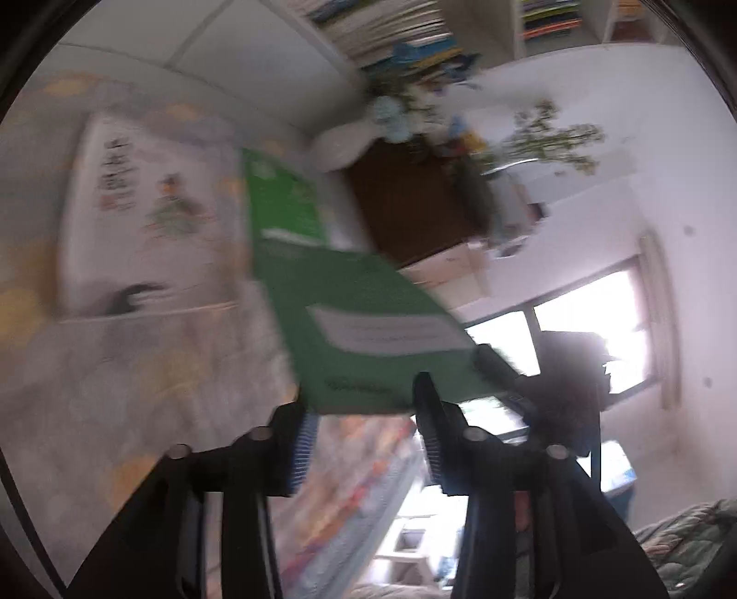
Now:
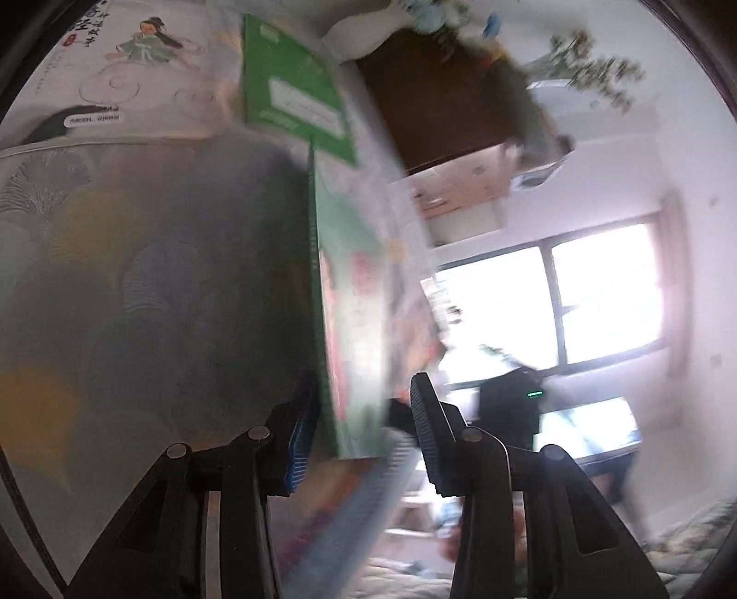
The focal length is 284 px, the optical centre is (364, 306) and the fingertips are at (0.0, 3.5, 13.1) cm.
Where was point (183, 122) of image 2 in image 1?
[212, 296]
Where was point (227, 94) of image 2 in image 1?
[238, 258]
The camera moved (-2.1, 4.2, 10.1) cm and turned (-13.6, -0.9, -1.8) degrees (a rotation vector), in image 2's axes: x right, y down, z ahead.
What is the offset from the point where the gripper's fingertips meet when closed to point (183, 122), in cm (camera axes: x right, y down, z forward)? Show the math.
In image 1: (212, 296)
Lens distortion: too large to triangulate
Depth ≈ 12.0 cm
Right of the camera ≈ -11.2 cm
Down from the camera ≈ -11.3 cm
Offset = (right, down, depth) − fingertips = (-11.2, -11.3, 12.0) − (0.0, 3.5, 13.1) = (-11.2, -14.8, -1.1) cm
Between the fingers? no
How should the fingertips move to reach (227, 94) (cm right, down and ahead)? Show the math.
In image 1: (238, 258)
Lens distortion: too large to triangulate
Depth ≈ 15.2 cm
Right of the camera ≈ -10.5 cm
Down from the camera ≈ -16.2 cm
Offset = (right, down, depth) − fingertips = (-10.5, -16.2, 15.2) − (0.0, 3.5, 13.1) = (-10.5, -19.7, 2.1) cm
Between the fingers? no
